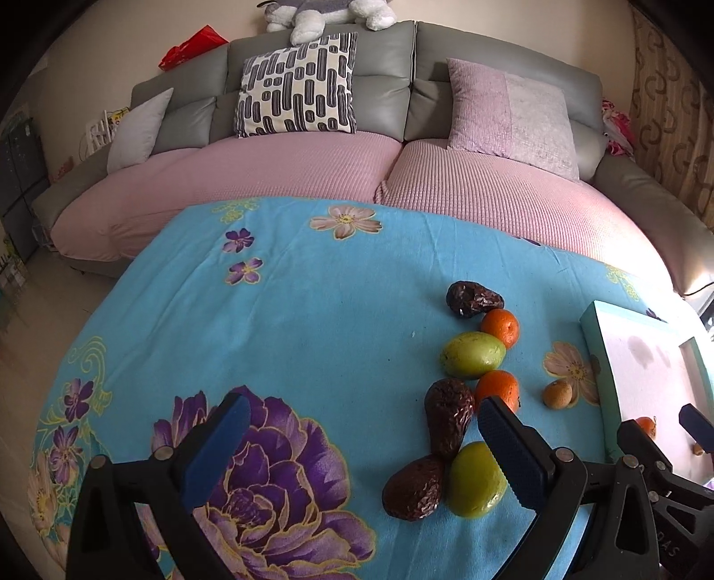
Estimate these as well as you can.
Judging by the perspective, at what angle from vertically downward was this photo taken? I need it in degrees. 44 degrees.
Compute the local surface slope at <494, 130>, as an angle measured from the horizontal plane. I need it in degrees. 59 degrees.
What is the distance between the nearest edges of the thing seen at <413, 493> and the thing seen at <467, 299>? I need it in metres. 0.126 m.
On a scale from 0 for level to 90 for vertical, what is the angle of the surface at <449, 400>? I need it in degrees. 21 degrees.
